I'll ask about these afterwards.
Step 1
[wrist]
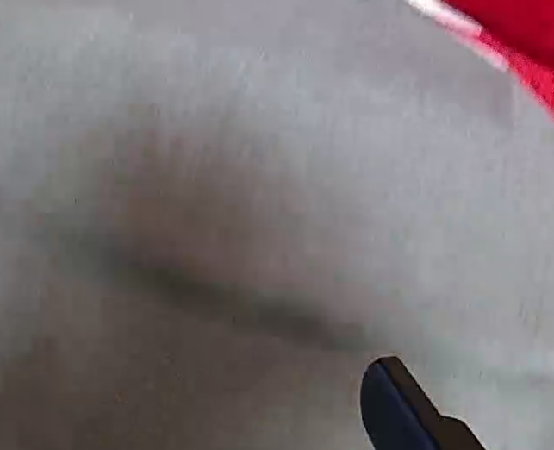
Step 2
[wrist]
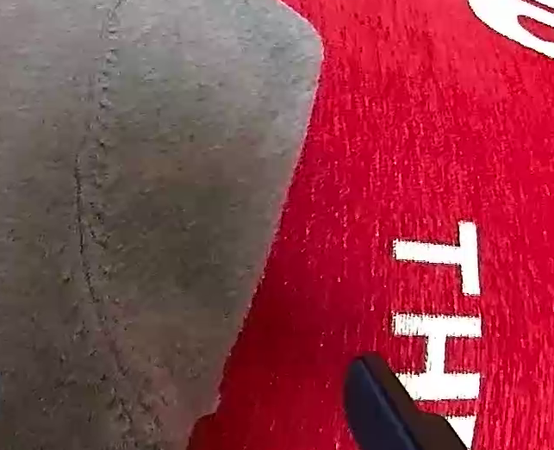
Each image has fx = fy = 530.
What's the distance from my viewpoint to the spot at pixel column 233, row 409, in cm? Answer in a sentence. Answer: Its depth is about 17.4 cm.
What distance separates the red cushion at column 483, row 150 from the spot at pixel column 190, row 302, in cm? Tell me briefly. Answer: Looks like 16.4 cm.
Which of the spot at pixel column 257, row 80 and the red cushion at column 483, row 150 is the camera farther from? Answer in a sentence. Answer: It's the red cushion at column 483, row 150.
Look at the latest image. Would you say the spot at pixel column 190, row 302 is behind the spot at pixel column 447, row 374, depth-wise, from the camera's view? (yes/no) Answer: No
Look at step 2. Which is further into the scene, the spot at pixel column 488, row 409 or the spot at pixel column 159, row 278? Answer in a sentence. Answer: The spot at pixel column 488, row 409 is the more distant one.
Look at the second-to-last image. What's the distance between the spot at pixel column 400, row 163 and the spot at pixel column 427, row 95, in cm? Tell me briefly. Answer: Straight line: 6.2 cm.
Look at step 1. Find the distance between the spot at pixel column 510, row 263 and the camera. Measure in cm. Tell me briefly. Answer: Approximately 21.1 cm.
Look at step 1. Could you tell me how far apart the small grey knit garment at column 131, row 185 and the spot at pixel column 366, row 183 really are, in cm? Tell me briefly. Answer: 9.0 cm
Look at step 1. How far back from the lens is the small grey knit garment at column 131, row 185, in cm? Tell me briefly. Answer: 17.7 cm from the camera.
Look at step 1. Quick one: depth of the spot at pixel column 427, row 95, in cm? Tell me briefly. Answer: 26.1 cm or so.
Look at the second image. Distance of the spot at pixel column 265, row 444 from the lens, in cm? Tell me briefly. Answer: Around 17.3 cm.
